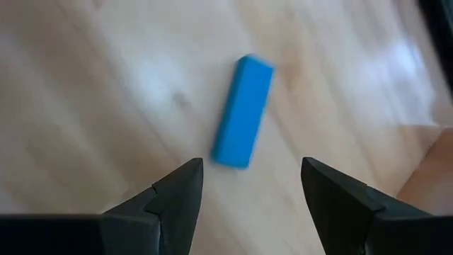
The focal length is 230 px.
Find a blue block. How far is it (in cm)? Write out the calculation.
Position in the image: (249, 91)
Edge pixels: (228, 165), (258, 59)
Apparent size = √((258 − 228)² + (165 − 59)²) = 110 px
Real size ≈ 7.9 cm
Distance = focal length × real size ÷ apparent size = 230 × 7.9 ÷ 110 = 16.5 cm
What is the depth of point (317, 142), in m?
0.199
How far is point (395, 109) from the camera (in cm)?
24.4
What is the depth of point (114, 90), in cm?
13.6
